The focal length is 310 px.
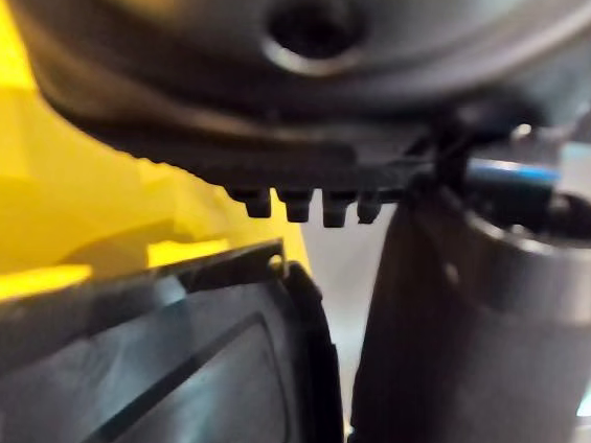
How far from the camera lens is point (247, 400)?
9.9 centimetres

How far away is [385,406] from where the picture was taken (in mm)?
64

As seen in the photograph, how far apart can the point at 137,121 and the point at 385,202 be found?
0.07m

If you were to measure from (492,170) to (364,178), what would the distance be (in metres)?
0.03

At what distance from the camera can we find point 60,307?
0.229ft

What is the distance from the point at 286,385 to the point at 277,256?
0.05 m

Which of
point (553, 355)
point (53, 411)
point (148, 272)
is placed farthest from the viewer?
point (148, 272)

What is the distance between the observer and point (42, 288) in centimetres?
10.3

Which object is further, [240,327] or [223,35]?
[240,327]

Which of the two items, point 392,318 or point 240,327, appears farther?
point 240,327

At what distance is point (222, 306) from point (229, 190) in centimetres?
3.7

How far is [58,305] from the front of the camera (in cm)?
7.0

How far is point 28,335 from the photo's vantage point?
63 mm

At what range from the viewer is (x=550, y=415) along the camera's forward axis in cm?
4.6

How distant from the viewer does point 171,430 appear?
0.267ft

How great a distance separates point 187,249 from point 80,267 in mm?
56

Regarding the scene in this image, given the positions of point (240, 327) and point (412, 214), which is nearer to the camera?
point (412, 214)

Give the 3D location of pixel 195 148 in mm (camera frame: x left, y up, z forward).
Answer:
(19, 14, 63)

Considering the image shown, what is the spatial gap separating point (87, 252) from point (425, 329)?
0.385 ft

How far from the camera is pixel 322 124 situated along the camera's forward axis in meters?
0.05

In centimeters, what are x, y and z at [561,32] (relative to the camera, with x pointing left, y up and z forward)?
(-3.8, 2.7, 4.3)

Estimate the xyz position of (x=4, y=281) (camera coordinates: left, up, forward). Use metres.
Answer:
(0.079, -0.017, 0.091)

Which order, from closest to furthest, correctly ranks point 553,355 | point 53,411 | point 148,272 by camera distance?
1. point 553,355
2. point 53,411
3. point 148,272
